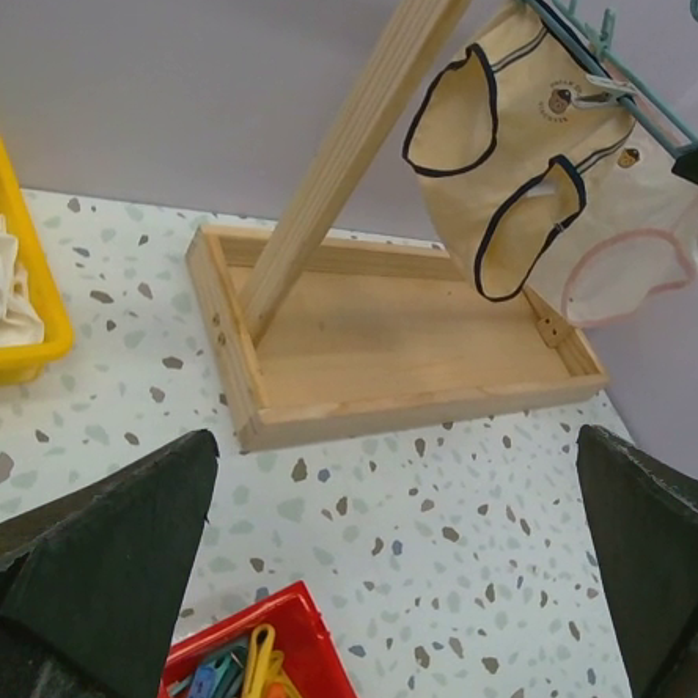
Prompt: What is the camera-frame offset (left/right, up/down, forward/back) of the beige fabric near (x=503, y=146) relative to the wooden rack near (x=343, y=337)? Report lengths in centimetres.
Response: right 17.0, up 17.8, back 15.0

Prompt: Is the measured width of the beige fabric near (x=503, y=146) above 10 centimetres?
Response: yep

